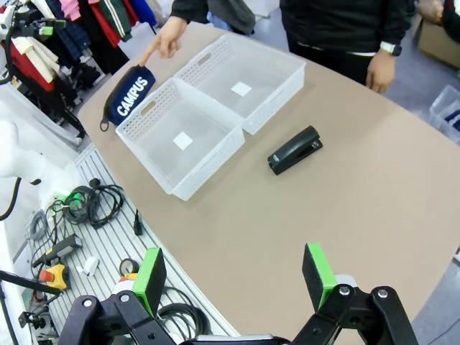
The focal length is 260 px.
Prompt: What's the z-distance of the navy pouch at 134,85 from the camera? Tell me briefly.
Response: Measured from the camera, the navy pouch at 134,85 is 76.2 centimeters away.

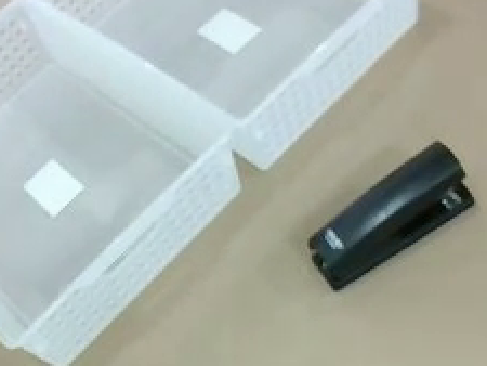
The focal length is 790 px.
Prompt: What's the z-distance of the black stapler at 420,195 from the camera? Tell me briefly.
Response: Measured from the camera, the black stapler at 420,195 is 49.3 centimeters away.

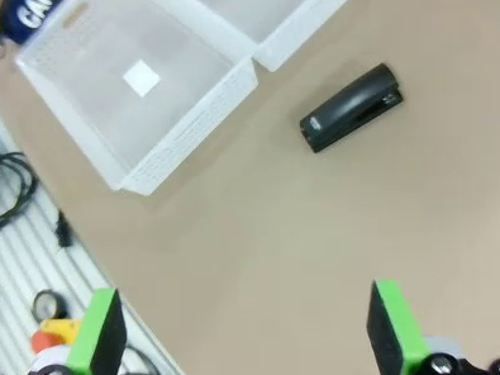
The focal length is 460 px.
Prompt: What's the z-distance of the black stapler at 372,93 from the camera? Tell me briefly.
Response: Measured from the camera, the black stapler at 372,93 is 45.5 centimeters away.

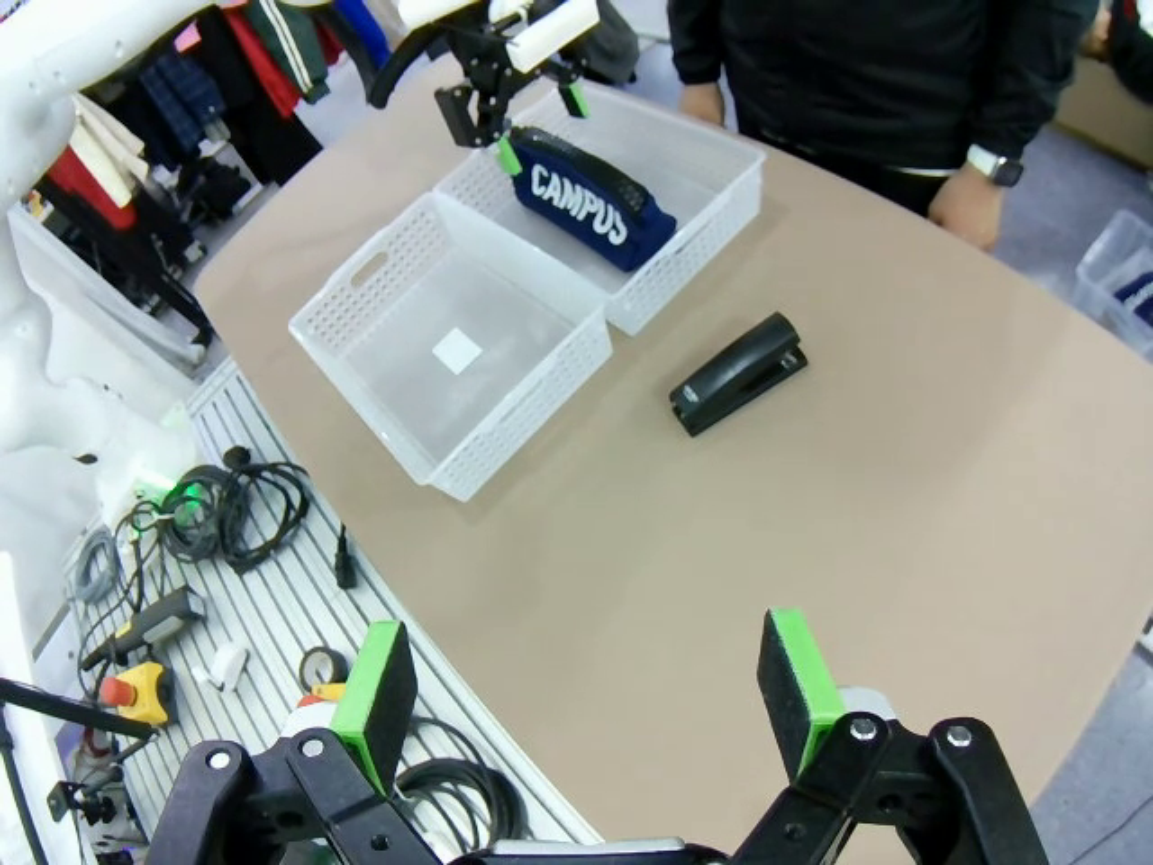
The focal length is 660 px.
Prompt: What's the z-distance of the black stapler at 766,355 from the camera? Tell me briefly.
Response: Measured from the camera, the black stapler at 766,355 is 49.2 centimeters away.

